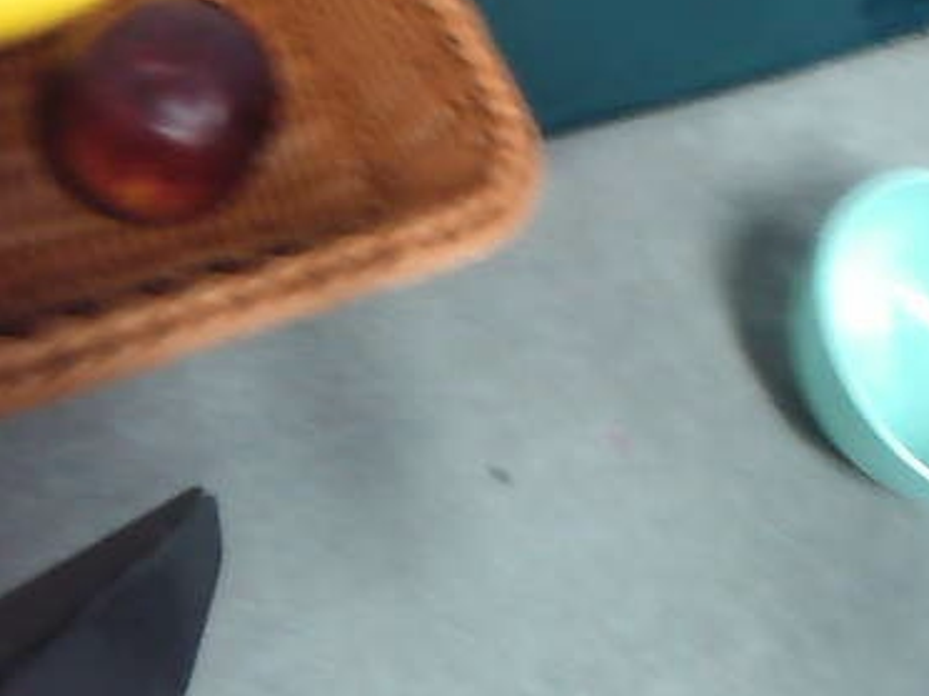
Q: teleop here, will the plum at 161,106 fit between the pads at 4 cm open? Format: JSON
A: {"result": false}
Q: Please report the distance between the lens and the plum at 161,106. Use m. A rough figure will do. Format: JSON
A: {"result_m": 0.29}
